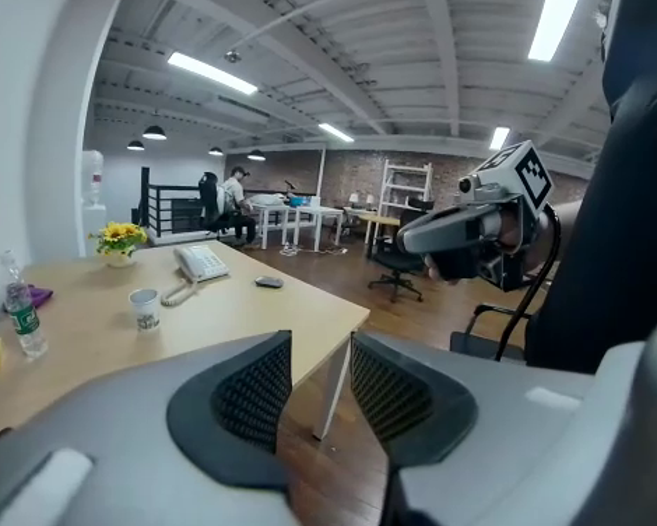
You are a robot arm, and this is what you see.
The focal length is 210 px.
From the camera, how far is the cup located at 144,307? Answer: 38.6cm.
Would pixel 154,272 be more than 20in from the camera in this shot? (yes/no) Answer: Yes.
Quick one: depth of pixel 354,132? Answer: 472.3cm.
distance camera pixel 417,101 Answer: 283.3cm.
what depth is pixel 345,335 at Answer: 56.4cm.
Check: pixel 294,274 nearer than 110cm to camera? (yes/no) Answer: No.
